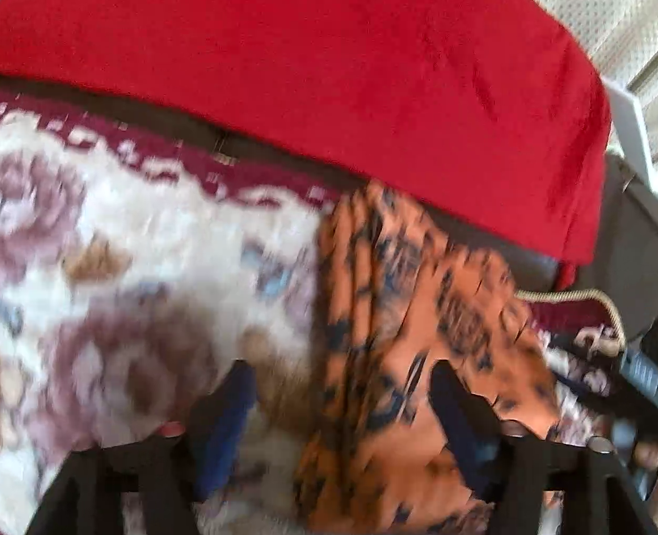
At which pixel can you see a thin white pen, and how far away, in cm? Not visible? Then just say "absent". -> absent
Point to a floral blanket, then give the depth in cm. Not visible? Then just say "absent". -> [78, 246], 17.9cm
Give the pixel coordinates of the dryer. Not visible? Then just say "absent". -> absent
